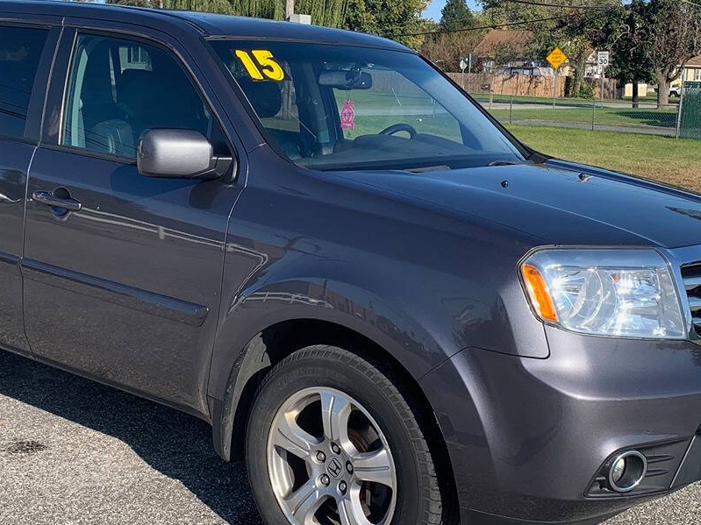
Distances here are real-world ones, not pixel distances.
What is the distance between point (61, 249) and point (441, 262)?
1.77m

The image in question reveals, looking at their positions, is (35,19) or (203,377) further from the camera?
(35,19)

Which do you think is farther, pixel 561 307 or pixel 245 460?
pixel 245 460

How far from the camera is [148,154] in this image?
374 centimetres

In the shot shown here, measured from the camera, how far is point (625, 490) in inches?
127

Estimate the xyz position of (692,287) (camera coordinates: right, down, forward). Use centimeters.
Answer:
(107, 8, 341)

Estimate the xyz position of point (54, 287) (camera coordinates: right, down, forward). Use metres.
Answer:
(-1.22, 0.10, 4.37)

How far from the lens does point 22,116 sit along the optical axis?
459 cm

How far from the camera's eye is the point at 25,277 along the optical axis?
4.48m

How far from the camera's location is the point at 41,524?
3.98 metres

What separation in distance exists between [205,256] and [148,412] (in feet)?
5.63

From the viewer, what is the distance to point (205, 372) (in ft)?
12.9

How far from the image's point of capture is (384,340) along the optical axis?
3.34 m

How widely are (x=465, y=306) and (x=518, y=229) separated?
12.0 inches

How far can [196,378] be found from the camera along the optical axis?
397 cm

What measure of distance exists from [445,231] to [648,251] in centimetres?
62

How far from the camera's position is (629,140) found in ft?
100

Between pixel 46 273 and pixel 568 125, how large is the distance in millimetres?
35980

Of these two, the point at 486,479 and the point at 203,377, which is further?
the point at 203,377

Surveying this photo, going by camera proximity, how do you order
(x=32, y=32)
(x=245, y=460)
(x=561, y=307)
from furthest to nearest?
(x=32, y=32) > (x=245, y=460) > (x=561, y=307)

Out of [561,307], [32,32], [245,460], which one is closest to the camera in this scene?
[561,307]

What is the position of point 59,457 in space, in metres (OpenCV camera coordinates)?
(-1.27, 0.85, 4.66)

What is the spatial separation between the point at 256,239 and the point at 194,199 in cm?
35
